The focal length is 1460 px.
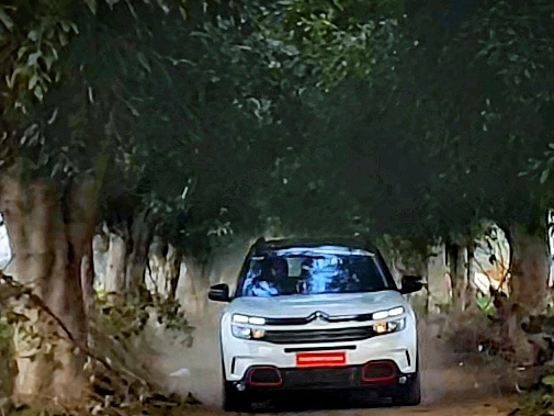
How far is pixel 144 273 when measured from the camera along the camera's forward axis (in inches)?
1239

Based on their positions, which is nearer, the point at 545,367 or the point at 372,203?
the point at 545,367

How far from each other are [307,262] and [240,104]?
199cm

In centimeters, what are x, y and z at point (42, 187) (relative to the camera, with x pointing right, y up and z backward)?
(-230, 20, -1441)

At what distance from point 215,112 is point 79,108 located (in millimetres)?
4374

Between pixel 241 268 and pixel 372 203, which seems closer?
pixel 241 268

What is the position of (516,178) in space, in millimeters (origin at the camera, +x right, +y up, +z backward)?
(2830, 351, -17136)

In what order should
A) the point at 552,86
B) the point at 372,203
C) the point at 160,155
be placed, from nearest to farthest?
the point at 552,86 < the point at 160,155 < the point at 372,203

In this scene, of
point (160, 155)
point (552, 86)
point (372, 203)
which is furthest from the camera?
point (372, 203)

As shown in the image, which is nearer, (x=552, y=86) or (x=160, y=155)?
(x=552, y=86)

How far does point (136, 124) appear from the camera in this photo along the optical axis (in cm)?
1279

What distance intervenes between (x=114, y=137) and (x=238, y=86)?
361cm

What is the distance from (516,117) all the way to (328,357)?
3.08m

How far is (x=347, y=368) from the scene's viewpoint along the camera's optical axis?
49.0 feet

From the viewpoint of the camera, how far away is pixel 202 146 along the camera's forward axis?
17.0 metres

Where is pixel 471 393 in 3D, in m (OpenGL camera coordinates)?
(2.45, -2.34, -18.24)

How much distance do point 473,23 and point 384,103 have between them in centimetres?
488

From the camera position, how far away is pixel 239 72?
50.4 feet

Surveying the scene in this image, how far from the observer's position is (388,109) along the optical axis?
18.9m

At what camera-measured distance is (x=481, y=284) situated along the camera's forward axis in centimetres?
3407

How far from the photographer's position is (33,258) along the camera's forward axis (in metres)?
14.6

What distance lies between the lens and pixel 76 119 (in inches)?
443

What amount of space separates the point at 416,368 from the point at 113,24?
6655mm
